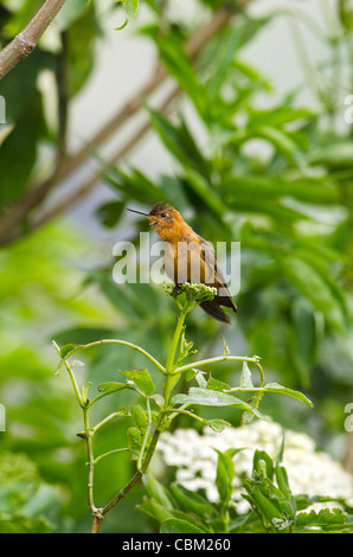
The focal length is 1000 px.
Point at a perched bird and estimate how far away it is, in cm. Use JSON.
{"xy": [190, 257], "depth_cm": 69.0}
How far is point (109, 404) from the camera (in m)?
0.99
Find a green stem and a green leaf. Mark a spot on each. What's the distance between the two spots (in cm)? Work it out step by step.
Green stem: at (89, 461), depth ≈ 69.7 cm
Green leaf: at (213, 399), depth ≈ 65.7 cm
Gap in the image plane ≈ 9.8 cm
Depth gap = 69.7 - 65.7 = 4.0 cm
Distance = √(gap in the image plane² + depth gap²) = √(9.8² + 4.0²) = 10.6 cm
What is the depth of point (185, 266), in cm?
68.4
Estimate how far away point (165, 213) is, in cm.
69.6
